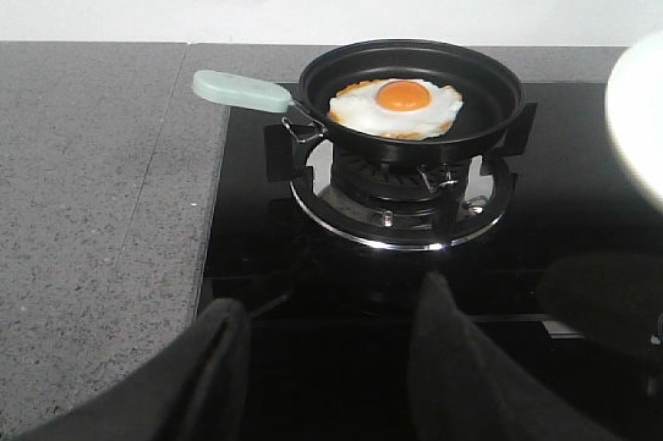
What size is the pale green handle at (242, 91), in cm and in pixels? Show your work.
Actual span ~ 6.3 cm
Edge pixels: (192, 83), (291, 100)
Span in the image = sqrt((291 - 192)**2 + (100 - 83)**2) = 100 px
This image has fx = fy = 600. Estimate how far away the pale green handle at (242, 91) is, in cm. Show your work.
Distance = focal length * actual span / span in the image = 600 * 6.3 / 100 = 37.8 cm
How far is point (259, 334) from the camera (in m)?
0.368
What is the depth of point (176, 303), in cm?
38.9
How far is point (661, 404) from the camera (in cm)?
33.6
